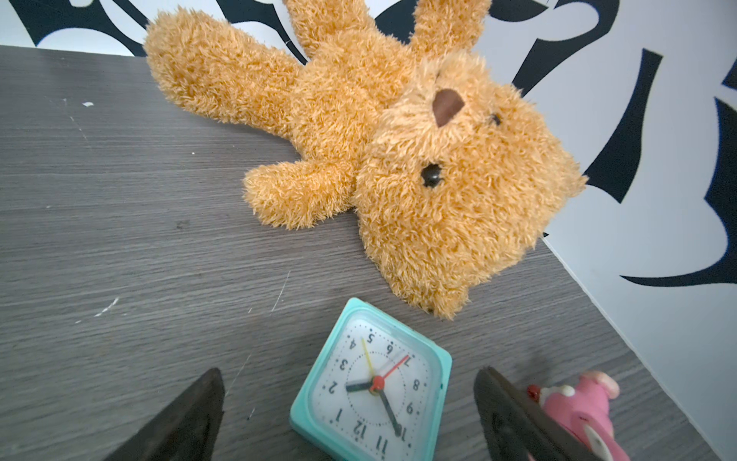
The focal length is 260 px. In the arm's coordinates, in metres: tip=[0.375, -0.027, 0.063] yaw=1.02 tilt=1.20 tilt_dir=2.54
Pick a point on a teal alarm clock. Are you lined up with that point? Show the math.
Teal alarm clock: pixel (370, 383)
Spot straight below the gripper: (349, 395)
Error right in the image ~ 0.009 m
Error up in the image ~ 0.004 m
Image right, in the arm's axes = (cos(yaw), sin(yaw)) = (cos(1.02), sin(1.02)) = (0.523, 0.852)
Image up, in the arm's axes = (-sin(yaw), cos(yaw)) = (-0.852, 0.523)
Move = error right * image right + error up * image up = 0.009 * (0.523, 0.852) + 0.004 * (-0.852, 0.523) = (0.001, 0.010) m
Target = tip + move = (0.375, -0.027) + (0.001, 0.010) = (0.376, -0.017) m
Length of the move = sqrt(0.001**2 + 0.010**2) = 0.010 m
Lined up (within 0.02 m)? 0.010 < 0.02, so yes
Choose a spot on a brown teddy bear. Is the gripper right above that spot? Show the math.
Brown teddy bear: pixel (398, 151)
Spot straight below the gripper: (349, 395)
Error right in the image ~ 0.018 m
Error up in the image ~ 0.098 m
Image right, in the arm's axes = (cos(yaw), sin(yaw)) = (cos(1.02), sin(1.02)) = (0.523, 0.852)
Image up, in the arm's axes = (-sin(yaw), cos(yaw)) = (-0.852, 0.523)
Move = error right * image right + error up * image up = 0.018 * (0.523, 0.852) + 0.098 * (-0.852, 0.523) = (-0.074, 0.067) m
Target = tip + move = (0.375, -0.027) + (-0.074, 0.067) = (0.301, 0.040) m
Length of the move = sqrt((-0.074)**2 + 0.067**2) = 0.100 m
Lined up (within 0.02 m)? 0.100 >= 0.02, so no
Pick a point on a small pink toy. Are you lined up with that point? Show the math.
Small pink toy: pixel (578, 408)
Spot straight below the gripper: (349, 395)
Error right in the image ~ 0.116 m
Error up in the image ~ 0.000 m
Image right, in the arm's axes = (cos(yaw), sin(yaw)) = (cos(1.02), sin(1.02)) = (0.523, 0.852)
Image up, in the arm's axes = (-sin(yaw), cos(yaw)) = (-0.852, 0.523)
Move = error right * image right + error up * image up = 0.116 * (0.523, 0.852) + 0.000 * (-0.852, 0.523) = (0.061, 0.099) m
Target = tip + move = (0.375, -0.027) + (0.061, 0.099) = (0.436, 0.072) m
Length of the move = sqrt(0.061**2 + 0.099**2) = 0.116 m
Lined up (within 0.02 m)? 0.116 >= 0.02, so no
